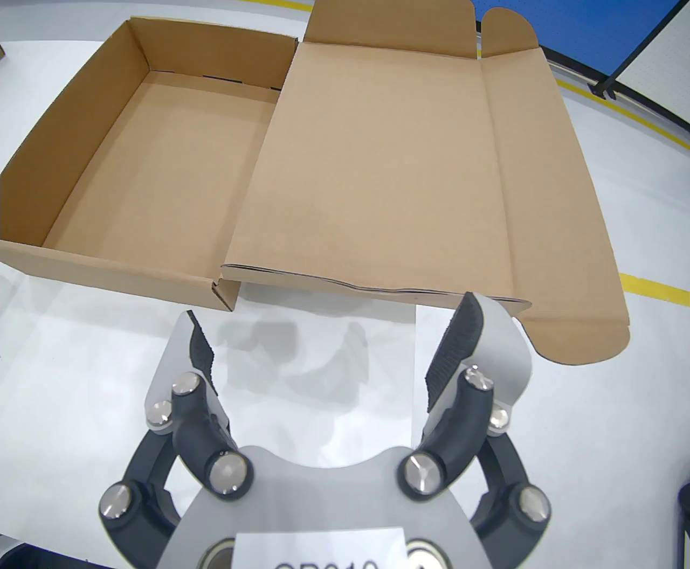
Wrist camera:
Order point (309,127) and point (263,205) by distance to the camera: which is closest?
Answer: point (263,205)
In this picture, how far from the camera is point (462,42)? (in cm)
Answer: around 22.5 centimeters
Please estimate how far point (309,127) lies from point (306,370). (in cm)
Answer: around 19.7 centimeters
Camera-to-point (358,353) range? (in cm)
Answer: around 21.4 centimeters
Check whether the distance from the camera to point (294,161) is below 9 centimeters.
Answer: no
